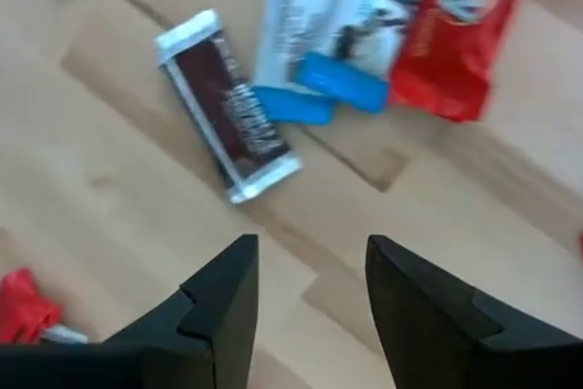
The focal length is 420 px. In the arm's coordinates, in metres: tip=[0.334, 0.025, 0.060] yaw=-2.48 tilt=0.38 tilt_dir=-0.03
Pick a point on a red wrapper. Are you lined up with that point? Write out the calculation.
Red wrapper: pixel (441, 73)
Spot straight below the gripper: (356, 215)
Gap right in the image ≈ 0.030 m
Gap up in the image ≈ 0.054 m
Image right, in the arm's axes = (cos(yaw), sin(yaw)) = (cos(-2.48), sin(-2.48)) = (-0.789, -0.614)
Image up, in the arm's axes = (-sin(yaw), cos(yaw)) = (0.614, -0.789)
Move = gap right × image right + gap up × image up = 0.030 × (-0.789, -0.614) + 0.054 × (0.614, -0.789) = (0.009, -0.061) m
New position = tip + move = (0.334, 0.025) + (0.009, -0.061) = (0.343, -0.036) m
Distance to move = √(0.009² + (-0.061)²) = 0.062 m
Lined up (within 0.02 m)? 0.062 ≥ 0.02, so no
